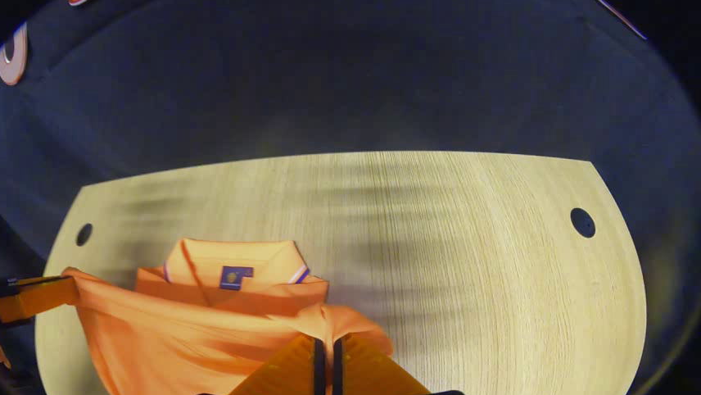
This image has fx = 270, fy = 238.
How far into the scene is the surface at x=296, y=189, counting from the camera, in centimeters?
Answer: approx. 34 centimeters
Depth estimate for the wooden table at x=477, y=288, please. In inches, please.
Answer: approx. 10 inches
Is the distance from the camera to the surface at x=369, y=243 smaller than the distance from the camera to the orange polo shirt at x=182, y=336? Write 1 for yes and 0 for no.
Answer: 0
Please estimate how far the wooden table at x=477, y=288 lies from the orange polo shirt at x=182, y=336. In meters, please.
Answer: approx. 0.31 meters
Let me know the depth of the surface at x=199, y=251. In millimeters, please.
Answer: approx. 271 millimeters
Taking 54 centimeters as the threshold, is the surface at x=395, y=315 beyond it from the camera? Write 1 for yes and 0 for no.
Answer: 0
